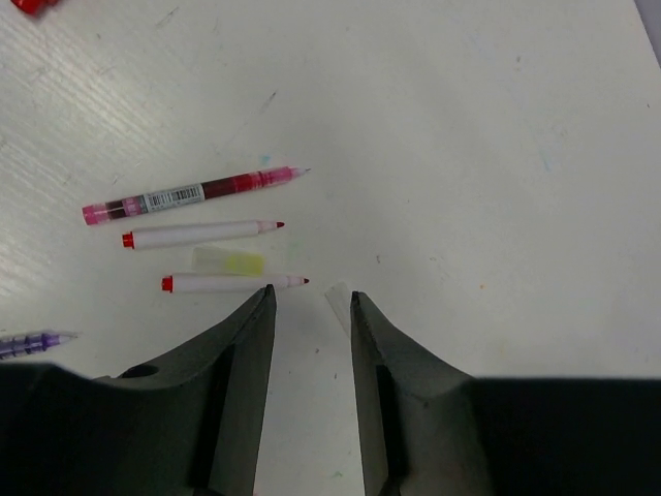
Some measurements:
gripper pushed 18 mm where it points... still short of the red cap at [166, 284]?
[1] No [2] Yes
2
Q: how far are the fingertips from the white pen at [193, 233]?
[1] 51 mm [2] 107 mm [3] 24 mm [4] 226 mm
2
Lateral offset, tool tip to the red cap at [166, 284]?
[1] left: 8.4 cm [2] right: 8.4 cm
1
